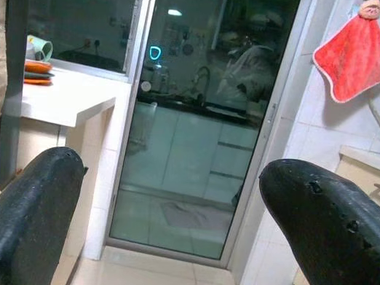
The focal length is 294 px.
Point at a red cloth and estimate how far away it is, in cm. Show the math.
Location: (353, 54)
Opposite edges: (344, 24), (378, 84)
Size in the image = √((378 - 344)² + (84 - 24)²) = 69 px
Real size ≈ 21.2 cm
Depth = focal length × real size / size in the image = 294 × 21.2 / 69 = 90.3 cm
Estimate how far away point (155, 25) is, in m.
1.13
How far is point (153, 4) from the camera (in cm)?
104.3
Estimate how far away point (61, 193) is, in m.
0.08
